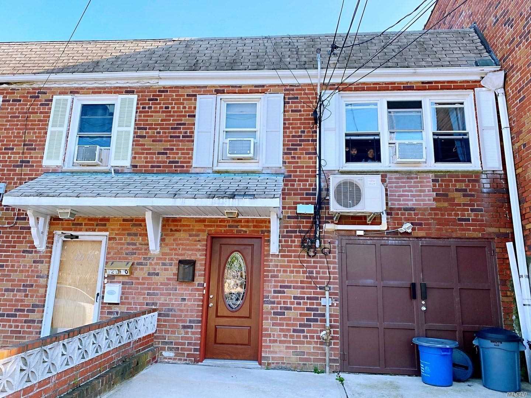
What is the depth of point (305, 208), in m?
6.40
